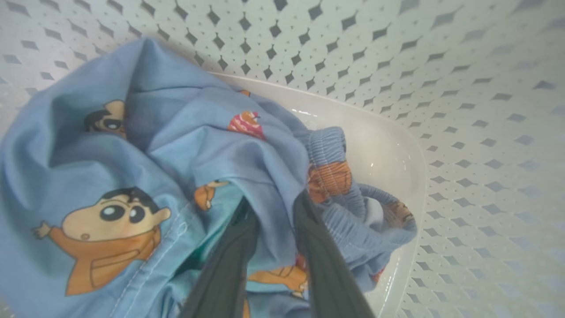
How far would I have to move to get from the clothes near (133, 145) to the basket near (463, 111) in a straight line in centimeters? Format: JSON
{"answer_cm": 15.4}
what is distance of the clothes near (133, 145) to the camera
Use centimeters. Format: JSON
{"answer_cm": 9.6}
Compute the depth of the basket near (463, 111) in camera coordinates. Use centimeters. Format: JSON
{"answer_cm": 9.8}
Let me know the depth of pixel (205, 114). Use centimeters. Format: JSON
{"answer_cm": 9.3}
